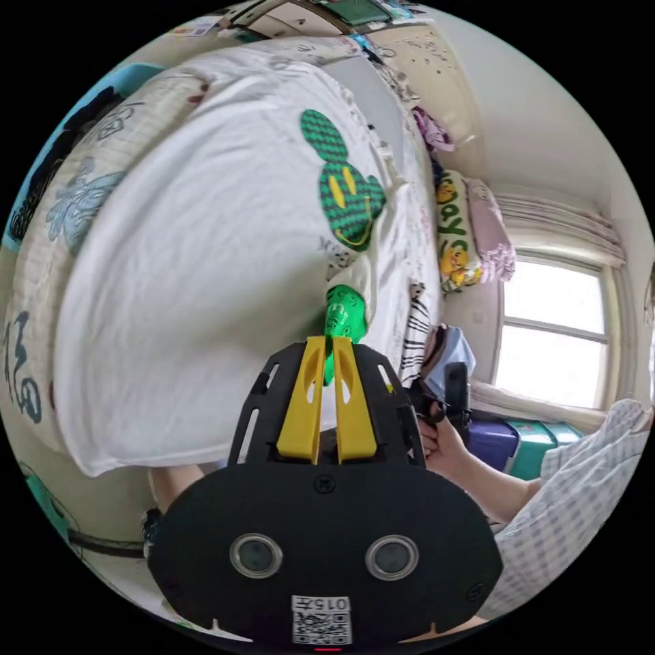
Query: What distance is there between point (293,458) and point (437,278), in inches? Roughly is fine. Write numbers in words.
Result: fifty-three inches
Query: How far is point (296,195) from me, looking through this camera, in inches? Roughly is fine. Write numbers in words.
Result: seven inches
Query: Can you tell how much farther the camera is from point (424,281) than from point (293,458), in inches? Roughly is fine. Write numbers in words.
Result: twenty-seven inches
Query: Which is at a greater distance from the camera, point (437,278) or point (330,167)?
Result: point (437,278)
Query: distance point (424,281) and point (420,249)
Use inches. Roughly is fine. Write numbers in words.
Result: six inches
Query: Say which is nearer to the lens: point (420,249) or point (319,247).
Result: point (319,247)
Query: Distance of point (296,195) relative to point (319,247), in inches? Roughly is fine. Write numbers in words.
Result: three inches
